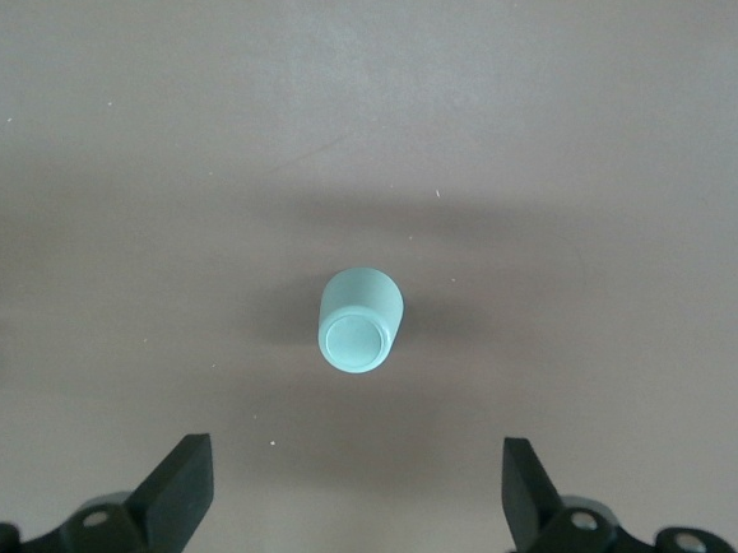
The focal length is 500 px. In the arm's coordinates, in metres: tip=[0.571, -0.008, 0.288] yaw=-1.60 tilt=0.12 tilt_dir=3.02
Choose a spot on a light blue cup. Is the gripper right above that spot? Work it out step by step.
Light blue cup: at (362, 302)
Where the gripper would land: (384, 259)
Gap right in the picture: about -0.015 m
Gap up in the picture: about -0.017 m
Picture right, in the arm's axes = (cos(yaw), sin(yaw)) = (cos(-1.60), sin(-1.60)) = (-0.029, -1.000)
Picture up, in the arm's axes = (-sin(yaw), cos(yaw)) = (1.000, -0.029)
Move = gap right * picture right + gap up * picture up = -0.015 * (-0.029, -1.000) + (-0.017) * (1.000, -0.029) = (-0.017, 0.015) m
Goal = tip + move = (0.571, -0.008) + (-0.017, 0.015) = (0.554, 0.007) m
Distance to move = sqrt((-0.017)^2 + 0.015^2) = 0.023 m
Lined up (within 0.02 m)? 0.023 >= 0.02, so no
